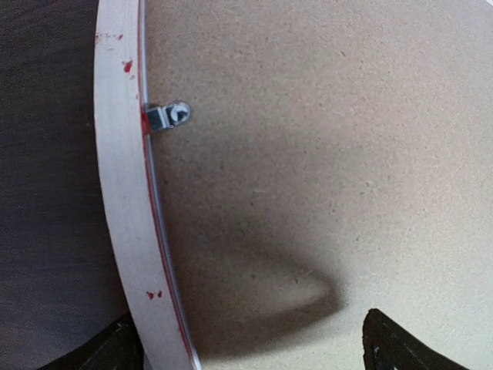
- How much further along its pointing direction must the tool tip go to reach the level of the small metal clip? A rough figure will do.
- 3cm
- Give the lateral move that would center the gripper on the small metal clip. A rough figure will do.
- left by 3cm
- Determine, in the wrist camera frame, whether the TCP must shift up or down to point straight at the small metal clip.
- up
